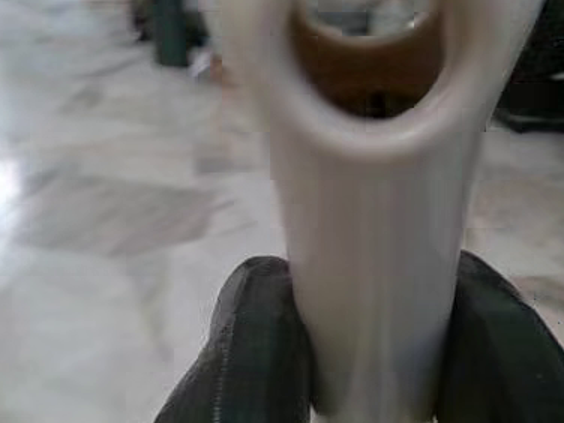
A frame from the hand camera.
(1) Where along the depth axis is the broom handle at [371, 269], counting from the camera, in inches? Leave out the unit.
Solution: 2.6
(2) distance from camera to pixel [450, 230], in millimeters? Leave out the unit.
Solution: 68
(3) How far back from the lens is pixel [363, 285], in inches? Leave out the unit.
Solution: 2.7
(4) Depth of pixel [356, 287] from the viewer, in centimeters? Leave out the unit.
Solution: 6.9
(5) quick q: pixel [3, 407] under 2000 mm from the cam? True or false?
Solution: True
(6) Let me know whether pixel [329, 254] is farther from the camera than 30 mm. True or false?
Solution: True
